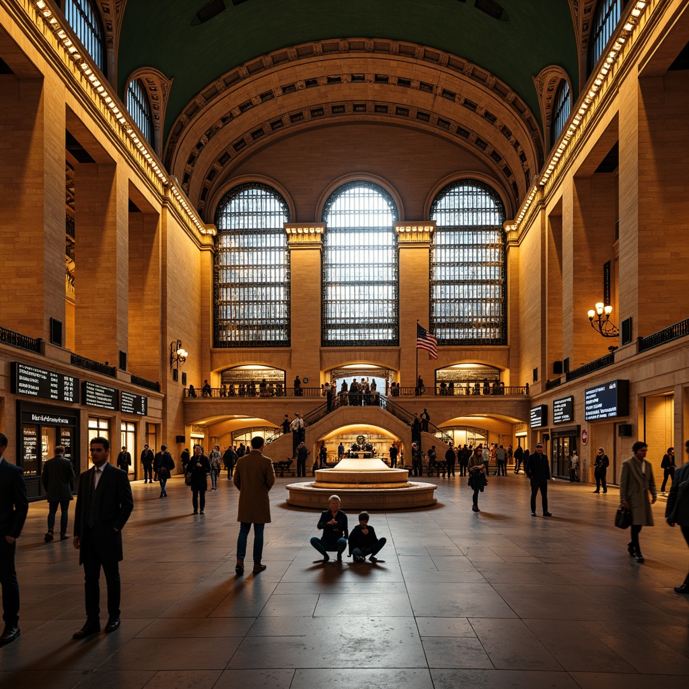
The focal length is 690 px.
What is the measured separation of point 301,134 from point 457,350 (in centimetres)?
1596

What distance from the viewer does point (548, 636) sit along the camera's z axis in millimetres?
5301

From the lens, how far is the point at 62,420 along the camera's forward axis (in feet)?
66.6

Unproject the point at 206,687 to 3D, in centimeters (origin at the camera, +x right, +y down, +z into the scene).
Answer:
(-85, 211, 427)

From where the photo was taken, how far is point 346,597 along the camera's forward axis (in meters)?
6.63

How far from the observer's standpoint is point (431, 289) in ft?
134

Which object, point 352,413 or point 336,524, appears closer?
point 336,524

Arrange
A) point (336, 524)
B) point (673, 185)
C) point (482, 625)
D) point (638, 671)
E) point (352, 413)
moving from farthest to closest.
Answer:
point (352, 413), point (673, 185), point (336, 524), point (482, 625), point (638, 671)

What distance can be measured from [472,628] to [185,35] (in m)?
30.0

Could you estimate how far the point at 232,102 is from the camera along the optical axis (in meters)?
36.9

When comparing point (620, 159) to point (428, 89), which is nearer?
point (620, 159)

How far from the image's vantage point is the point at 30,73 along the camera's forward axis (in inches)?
769

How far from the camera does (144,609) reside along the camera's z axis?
6.19 meters

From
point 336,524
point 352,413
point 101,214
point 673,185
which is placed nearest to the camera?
point 336,524

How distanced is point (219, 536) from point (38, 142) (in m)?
14.3

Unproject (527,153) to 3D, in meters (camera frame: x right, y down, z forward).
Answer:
(9.38, -9.76, 35.47)

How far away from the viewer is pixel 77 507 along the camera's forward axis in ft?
19.0

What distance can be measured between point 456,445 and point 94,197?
25.0 meters

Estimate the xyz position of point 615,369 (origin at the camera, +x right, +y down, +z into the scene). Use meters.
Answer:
(8.39, 0.78, 21.47)

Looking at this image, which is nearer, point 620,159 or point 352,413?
point 620,159

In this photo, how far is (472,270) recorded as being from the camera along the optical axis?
4112 centimetres

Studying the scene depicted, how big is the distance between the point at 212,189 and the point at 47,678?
3880 centimetres

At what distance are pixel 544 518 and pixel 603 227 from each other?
17.7 meters
